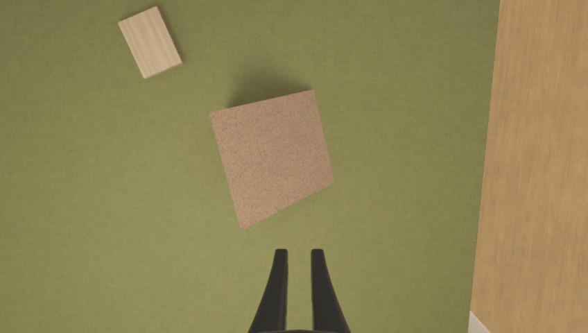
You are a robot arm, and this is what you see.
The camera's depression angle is 81°.
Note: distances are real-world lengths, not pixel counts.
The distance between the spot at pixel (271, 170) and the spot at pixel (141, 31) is 26.4 cm.
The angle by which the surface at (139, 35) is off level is 0°.
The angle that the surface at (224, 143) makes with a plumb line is 46°.
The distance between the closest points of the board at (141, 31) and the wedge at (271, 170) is 8.7 cm.
